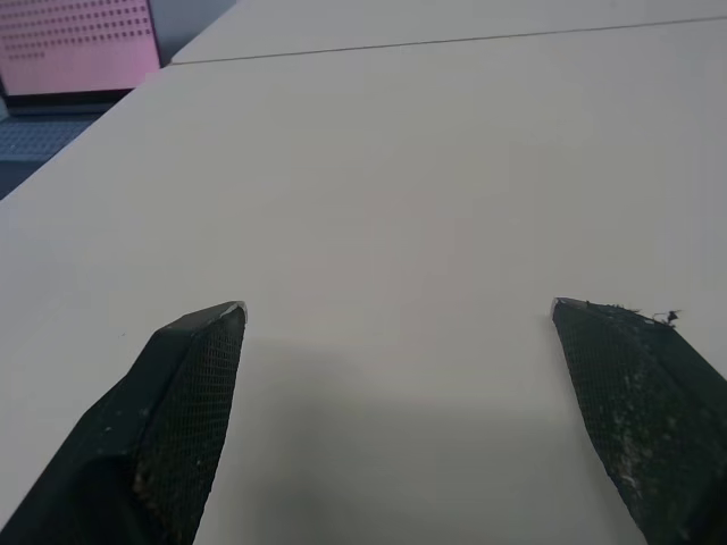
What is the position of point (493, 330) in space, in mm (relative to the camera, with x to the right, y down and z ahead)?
(32, 14, 111)

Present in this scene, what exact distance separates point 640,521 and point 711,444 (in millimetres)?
20

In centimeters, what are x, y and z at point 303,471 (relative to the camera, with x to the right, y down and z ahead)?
(-1.2, 3.8, 8.6)

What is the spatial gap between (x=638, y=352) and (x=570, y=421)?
0.098 feet

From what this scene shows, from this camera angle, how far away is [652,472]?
0.217 ft

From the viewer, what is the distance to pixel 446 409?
3.88 inches

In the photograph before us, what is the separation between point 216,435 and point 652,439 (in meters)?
0.071

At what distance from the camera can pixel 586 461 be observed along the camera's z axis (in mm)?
88

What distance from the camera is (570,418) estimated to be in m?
0.094

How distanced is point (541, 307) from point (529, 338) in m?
0.010

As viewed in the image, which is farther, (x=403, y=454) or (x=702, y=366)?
(x=403, y=454)

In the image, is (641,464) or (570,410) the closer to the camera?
(641,464)

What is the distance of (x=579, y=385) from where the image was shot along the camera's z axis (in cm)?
8.8

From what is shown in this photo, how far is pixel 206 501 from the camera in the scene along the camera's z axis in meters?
0.076

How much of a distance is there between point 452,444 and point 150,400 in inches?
2.36

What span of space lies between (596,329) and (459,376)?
3.3cm

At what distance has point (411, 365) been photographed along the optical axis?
10.7cm

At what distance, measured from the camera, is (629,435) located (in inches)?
2.82

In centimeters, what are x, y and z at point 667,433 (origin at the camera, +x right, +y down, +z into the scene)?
(4.4, 2.3, 6.3)

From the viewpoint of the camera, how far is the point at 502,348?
4.23 inches

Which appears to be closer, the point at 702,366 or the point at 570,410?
the point at 702,366
